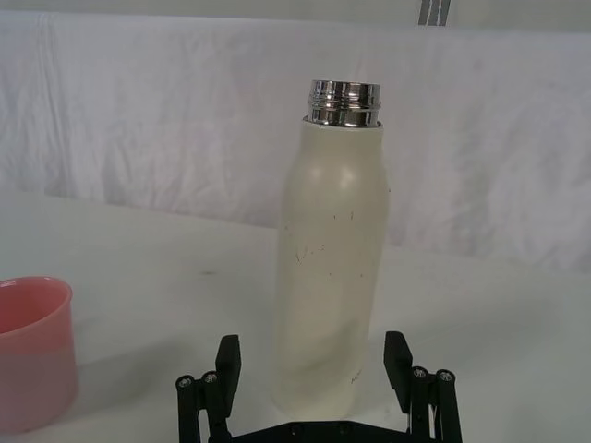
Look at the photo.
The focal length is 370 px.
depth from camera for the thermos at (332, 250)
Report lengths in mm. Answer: Around 194 millimetres
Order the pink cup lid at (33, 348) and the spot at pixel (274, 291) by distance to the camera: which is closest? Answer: The pink cup lid at (33, 348)
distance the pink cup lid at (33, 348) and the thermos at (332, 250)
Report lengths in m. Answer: Around 0.189 metres
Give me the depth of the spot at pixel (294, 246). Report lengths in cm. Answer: Around 20.5 centimetres
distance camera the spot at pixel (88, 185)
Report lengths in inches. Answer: Around 26.9 inches
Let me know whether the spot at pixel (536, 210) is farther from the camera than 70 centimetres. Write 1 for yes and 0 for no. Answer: 0
